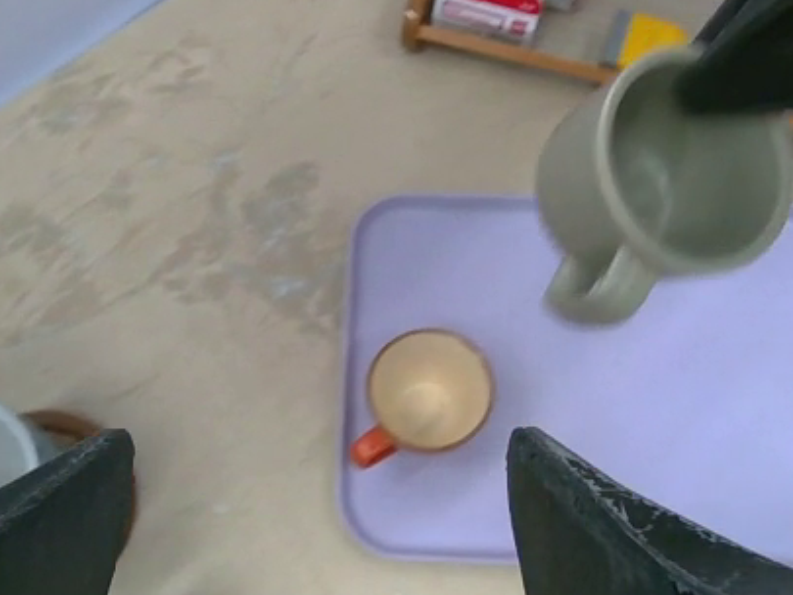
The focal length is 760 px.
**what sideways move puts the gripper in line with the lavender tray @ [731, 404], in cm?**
It's 22.4 cm to the right.

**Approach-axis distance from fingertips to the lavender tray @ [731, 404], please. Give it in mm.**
About 175 mm, forward only.

